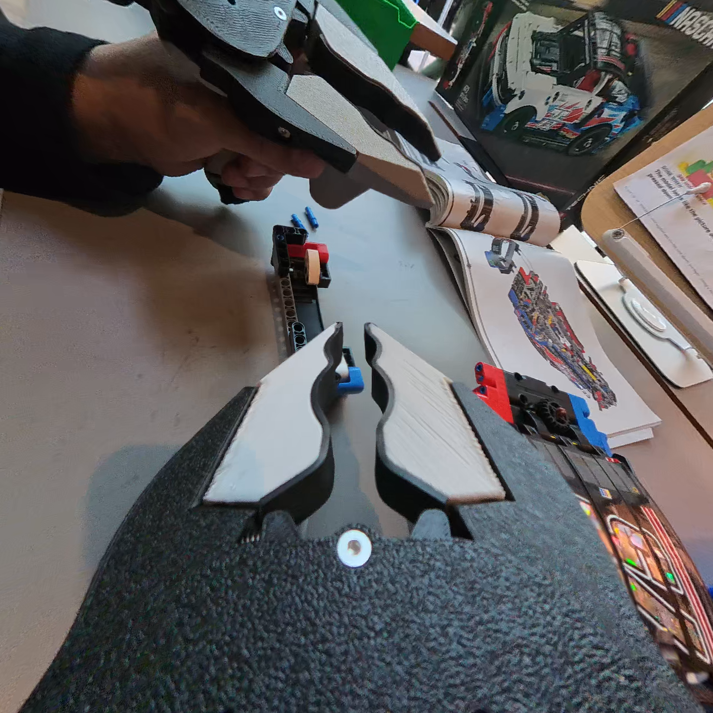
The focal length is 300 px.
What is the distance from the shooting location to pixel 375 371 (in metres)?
0.104

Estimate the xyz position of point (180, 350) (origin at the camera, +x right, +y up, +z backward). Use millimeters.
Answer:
(-98, 3, -166)

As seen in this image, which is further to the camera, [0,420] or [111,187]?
[111,187]

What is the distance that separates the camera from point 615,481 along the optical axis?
15.3cm

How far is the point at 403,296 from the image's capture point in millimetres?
266

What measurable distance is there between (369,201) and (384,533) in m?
0.312

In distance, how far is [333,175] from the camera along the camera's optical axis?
0.583 feet

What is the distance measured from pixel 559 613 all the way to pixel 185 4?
0.671 ft

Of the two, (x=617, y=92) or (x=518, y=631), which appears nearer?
(x=518, y=631)

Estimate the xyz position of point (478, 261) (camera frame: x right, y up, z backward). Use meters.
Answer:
(0.124, 0.097, -0.305)

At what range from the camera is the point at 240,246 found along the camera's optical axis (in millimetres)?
222

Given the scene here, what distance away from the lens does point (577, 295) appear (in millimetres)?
367

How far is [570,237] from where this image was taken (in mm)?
532

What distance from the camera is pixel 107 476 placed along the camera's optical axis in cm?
12.7

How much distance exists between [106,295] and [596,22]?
2.307 feet

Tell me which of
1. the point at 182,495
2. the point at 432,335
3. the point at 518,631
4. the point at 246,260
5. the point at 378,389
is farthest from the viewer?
the point at 432,335

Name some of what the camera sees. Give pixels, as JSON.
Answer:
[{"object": "long black beam sub-assembly", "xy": [296, 293]}]

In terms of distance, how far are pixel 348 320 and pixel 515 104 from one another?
1.969 ft
